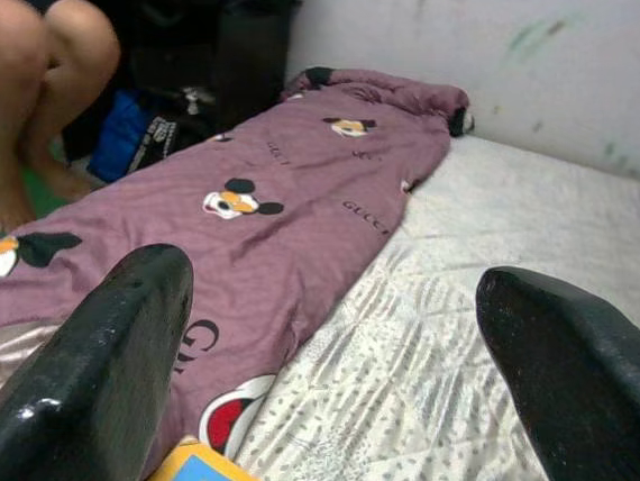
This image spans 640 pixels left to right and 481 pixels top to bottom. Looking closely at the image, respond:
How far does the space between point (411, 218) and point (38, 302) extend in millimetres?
609

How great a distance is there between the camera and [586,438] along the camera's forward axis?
0.066 meters

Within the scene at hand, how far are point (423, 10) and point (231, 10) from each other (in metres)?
0.519

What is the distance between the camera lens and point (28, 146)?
0.990 m

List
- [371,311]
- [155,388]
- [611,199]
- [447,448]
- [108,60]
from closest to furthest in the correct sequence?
1. [155,388]
2. [447,448]
3. [371,311]
4. [108,60]
5. [611,199]

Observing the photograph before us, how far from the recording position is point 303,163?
93.4cm

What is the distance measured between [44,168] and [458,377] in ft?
3.317

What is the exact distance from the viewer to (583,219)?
938 mm

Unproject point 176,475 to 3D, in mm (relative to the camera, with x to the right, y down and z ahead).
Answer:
(-123, 202, 381)

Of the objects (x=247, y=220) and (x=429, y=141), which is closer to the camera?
(x=247, y=220)

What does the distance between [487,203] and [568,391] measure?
0.929 meters

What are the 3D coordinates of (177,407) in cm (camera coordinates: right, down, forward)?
(-13.7, 16.1, 42.9)

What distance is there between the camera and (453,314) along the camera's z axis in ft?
2.093

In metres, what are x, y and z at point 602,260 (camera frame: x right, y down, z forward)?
(0.500, 0.035, 0.812)

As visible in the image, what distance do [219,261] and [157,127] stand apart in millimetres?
858

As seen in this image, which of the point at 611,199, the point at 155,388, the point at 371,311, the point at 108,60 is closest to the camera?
the point at 155,388

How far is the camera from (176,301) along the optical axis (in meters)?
0.091

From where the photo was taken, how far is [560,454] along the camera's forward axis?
7.3cm

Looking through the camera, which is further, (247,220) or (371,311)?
(247,220)

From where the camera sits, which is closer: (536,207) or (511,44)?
(536,207)

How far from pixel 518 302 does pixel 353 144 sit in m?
0.981

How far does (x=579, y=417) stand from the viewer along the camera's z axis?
6.7 cm

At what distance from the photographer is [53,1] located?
854 mm
